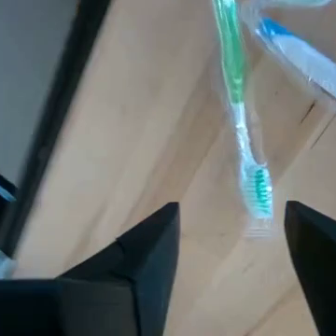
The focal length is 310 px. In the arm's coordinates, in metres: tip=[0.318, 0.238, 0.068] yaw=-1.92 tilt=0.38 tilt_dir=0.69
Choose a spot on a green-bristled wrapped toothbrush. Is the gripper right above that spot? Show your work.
Green-bristled wrapped toothbrush: at (242, 130)
Where the gripper would land: (268, 178)
Error right in the image ≈ -0.015 m
Error up in the image ≈ 0.026 m
Image right, in the arm's axes = (cos(yaw), sin(yaw)) = (cos(-1.92), sin(-1.92)) = (-0.342, -0.940)
Image up, in the arm's axes = (-sin(yaw), cos(yaw)) = (0.940, -0.342)
Move = error right × image right + error up × image up = -0.015 × (-0.342, -0.940) + 0.026 × (0.940, -0.342) = (0.030, 0.005) m
Goal = tip + move = (0.318, 0.238) + (0.030, 0.005) = (0.348, 0.243) m
Distance to move = √(0.030² + 0.005²) = 0.030 m
Lined up (within 0.02 m)? 0.030 ≥ 0.02, so no
